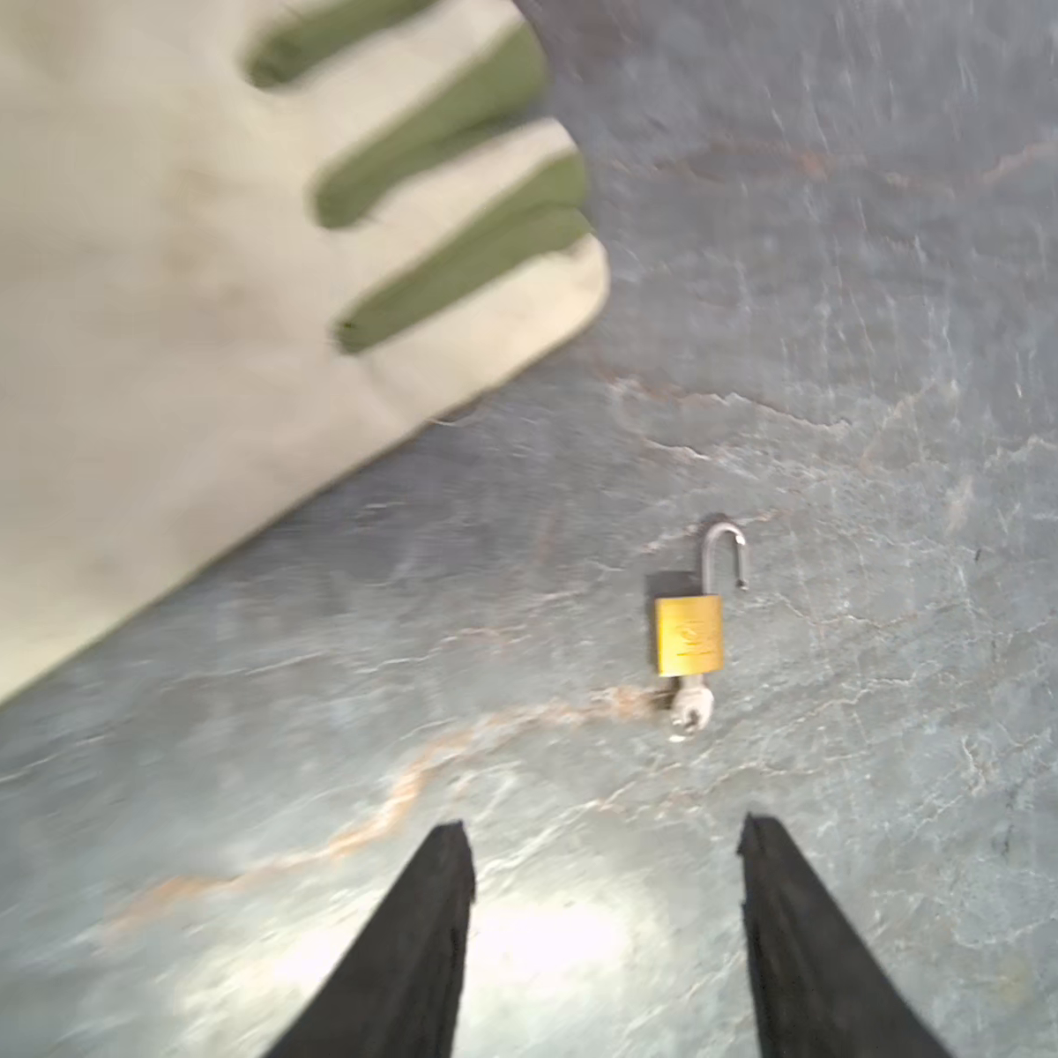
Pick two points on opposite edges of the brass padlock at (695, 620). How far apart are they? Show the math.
True size ≈ 2.5 cm
Edge pixels: (655, 610), (722, 628)
Apparent size = sqrt((722 - 655)^2 + (628 - 610)^2) = 69 px
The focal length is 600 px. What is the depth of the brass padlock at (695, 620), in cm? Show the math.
Distance from the camera = focal length * true size / apparent size = 600 * 2.5 / 69 = 21.7 cm
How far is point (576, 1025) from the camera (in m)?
0.19
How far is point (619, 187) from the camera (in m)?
0.21
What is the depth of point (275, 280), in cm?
17.0
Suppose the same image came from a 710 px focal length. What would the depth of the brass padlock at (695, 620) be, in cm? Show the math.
Distance from the camera = focal length * true size / apparent size = 710 * 2.5 / 69 = 25.7 cm
